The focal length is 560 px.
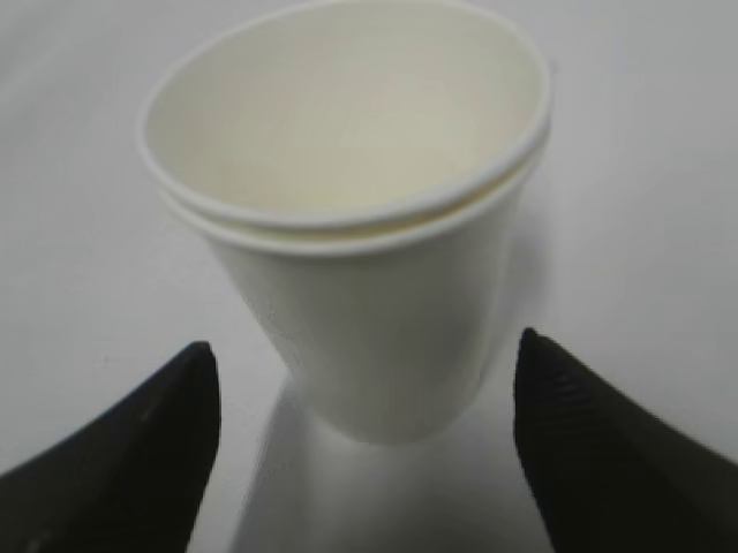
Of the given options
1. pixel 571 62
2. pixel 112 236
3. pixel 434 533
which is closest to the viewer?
pixel 434 533

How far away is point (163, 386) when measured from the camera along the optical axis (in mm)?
97

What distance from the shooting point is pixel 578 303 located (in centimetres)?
17.2

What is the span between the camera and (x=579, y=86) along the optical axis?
25.0 centimetres

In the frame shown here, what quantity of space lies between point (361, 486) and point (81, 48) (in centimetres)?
32.2

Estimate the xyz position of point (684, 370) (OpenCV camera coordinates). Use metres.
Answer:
(0.084, 0.031, 0.153)

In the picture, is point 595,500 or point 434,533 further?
point 434,533

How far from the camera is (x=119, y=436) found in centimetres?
8.2

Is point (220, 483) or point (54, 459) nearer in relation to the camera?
point (54, 459)

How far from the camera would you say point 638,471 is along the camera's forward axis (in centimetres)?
7.5

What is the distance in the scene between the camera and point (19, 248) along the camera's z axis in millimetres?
224

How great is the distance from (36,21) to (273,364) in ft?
1.129

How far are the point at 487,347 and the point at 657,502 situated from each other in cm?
9.3

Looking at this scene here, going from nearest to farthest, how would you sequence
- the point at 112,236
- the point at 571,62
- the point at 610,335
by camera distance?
the point at 610,335 → the point at 112,236 → the point at 571,62

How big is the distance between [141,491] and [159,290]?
12.6 centimetres

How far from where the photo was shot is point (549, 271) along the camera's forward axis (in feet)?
0.598

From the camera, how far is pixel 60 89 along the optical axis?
31.1 cm

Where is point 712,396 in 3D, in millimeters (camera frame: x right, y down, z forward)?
(88, 36, 147)

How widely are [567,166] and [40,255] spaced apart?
0.205 meters

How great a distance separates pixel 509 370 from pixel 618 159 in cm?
10.3

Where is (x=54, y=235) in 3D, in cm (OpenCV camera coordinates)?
(-12.6, -0.8, 22.7)

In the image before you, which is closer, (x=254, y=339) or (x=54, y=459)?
(x=54, y=459)

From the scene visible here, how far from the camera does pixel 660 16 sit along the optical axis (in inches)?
11.11
